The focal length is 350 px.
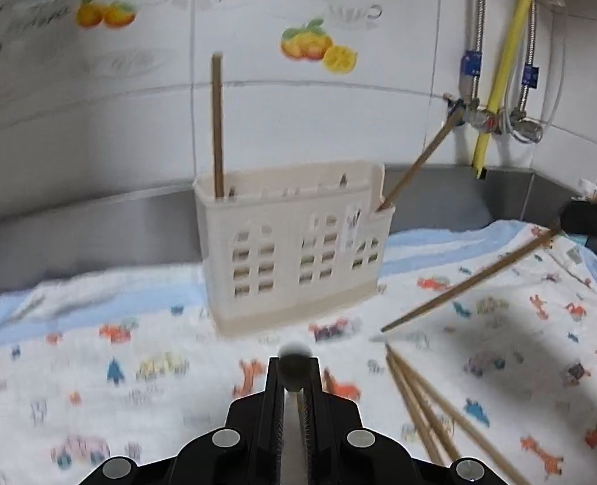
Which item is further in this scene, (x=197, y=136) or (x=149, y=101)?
(x=197, y=136)

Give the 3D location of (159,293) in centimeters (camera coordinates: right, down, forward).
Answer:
(-15.6, 5.5, 37.4)

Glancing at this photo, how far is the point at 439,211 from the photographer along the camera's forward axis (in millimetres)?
544

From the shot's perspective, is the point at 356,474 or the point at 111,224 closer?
the point at 356,474

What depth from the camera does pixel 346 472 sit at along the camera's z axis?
0.068 m

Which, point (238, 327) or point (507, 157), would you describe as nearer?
point (238, 327)

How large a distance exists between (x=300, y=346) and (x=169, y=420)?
14.1cm

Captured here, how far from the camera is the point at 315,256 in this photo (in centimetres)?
32.6

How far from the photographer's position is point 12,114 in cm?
27.2

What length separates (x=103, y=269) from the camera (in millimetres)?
368

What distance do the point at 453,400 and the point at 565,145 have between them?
585mm

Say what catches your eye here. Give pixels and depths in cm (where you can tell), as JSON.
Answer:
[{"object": "chopstick seen end-on", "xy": [294, 356]}, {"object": "beige utensil holder", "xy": [296, 245], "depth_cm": 31.0}, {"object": "cloth", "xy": [497, 386], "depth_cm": 28.1}]

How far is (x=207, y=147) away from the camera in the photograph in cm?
38.9

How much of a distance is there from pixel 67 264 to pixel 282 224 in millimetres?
261

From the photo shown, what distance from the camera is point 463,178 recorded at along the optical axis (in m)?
0.535

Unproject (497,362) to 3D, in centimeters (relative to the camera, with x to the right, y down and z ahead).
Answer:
(20.7, 11.9, 30.9)

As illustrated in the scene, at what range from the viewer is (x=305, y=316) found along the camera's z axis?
358mm

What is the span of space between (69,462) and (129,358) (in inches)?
4.76
